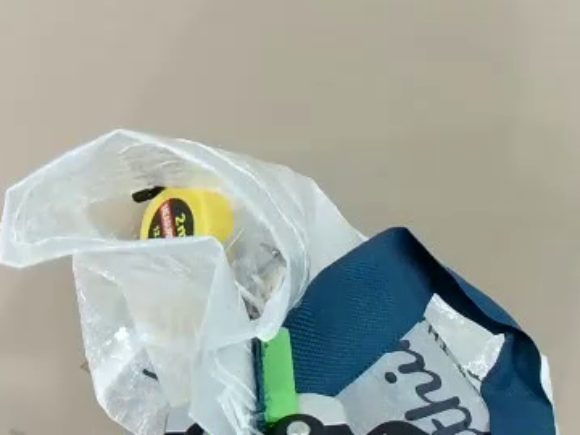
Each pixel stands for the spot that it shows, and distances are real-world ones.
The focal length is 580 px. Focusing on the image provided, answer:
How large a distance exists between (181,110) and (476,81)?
8.80 inches

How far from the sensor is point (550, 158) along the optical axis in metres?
0.43

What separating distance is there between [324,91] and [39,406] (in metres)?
0.26

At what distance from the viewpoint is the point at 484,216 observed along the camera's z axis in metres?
0.40

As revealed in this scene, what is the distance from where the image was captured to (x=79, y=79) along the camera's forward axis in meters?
0.33

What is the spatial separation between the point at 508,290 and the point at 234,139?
0.22 meters

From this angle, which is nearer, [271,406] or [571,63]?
[271,406]

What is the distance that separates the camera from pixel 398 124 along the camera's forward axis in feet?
1.29

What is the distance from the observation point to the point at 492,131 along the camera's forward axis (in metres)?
0.42

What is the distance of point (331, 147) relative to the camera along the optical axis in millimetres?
374

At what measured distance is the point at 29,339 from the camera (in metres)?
0.30

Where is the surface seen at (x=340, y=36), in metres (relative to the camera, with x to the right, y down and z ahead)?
(0.036, -0.126, 0.394)

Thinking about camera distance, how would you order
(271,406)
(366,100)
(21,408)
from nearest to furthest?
1. (271,406)
2. (21,408)
3. (366,100)

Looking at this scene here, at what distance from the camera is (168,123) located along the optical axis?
34.5 cm

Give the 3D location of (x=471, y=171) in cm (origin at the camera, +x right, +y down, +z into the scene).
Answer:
(13.0, -3.3, 40.4)

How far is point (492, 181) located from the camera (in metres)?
0.41

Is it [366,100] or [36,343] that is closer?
[36,343]

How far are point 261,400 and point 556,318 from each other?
0.35 metres

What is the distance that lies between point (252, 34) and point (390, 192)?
139mm

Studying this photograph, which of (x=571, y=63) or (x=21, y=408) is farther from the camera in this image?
(x=571, y=63)

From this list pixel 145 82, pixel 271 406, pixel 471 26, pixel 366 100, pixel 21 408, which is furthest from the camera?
pixel 471 26

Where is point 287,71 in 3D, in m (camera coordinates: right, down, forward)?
(-0.002, -0.096, 0.375)

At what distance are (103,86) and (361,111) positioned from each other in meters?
0.17
